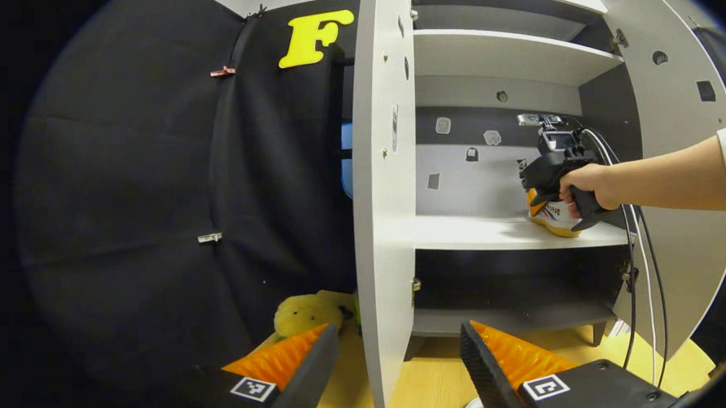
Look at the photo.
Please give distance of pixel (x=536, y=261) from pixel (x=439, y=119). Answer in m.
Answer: 0.526
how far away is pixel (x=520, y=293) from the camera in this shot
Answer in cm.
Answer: 49.6
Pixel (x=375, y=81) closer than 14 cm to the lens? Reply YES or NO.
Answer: NO.
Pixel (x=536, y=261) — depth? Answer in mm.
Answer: 589
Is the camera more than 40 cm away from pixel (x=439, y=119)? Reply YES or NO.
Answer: YES.
